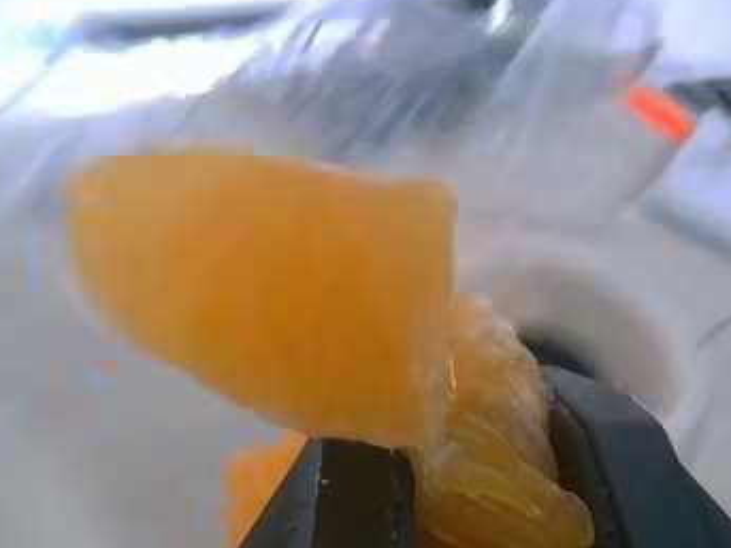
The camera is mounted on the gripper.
Are the camera and pixel column 378, row 214 more than 5 inches apart? No.
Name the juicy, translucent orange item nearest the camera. A piece of orange fruit
Estimate the distance between the camera and the orange segment located at column 286, row 295. Round it. Tell me briefly. About 3 inches from the camera.
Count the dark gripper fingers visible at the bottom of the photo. There are two dark gripper fingers.
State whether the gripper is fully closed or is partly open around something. Partly open, around something
